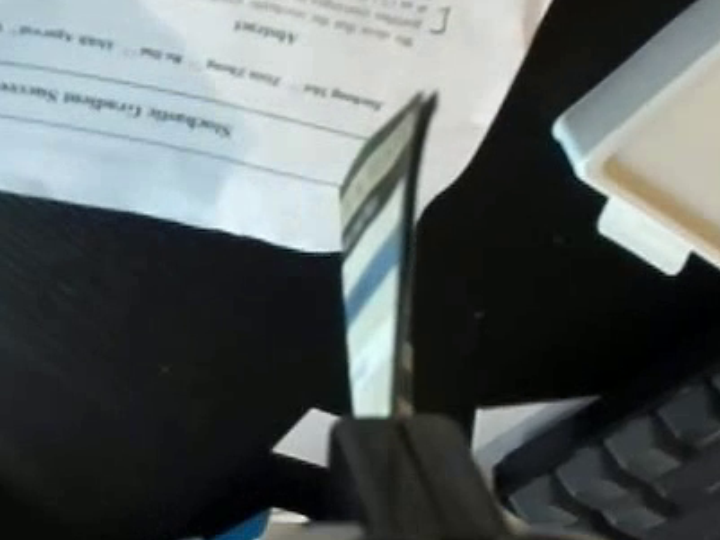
From the camera, how far is the spot at pixel (187, 56)? Report lengths in inches. Round it.
12 inches

I'd like the distance from the camera to the spot at pixel (11, 386). Report lengths in inches. Round it.
15 inches

What depth would a depth sensor at the camera report for the spot at pixel (645, 255)? Report lengths in inches. Round it.
15 inches

Find how much deeper the spot at pixel (275, 361) is than the spot at pixel (313, 85) in this image. Report lengths in inches. Round it.
3 inches

Tell me the distance from the viewpoint to the spot at pixel (126, 200). Report lengths in inches. Round it.
13 inches

what depth is the spot at pixel (652, 492) at
Report lengths in inches. Round it.
16 inches

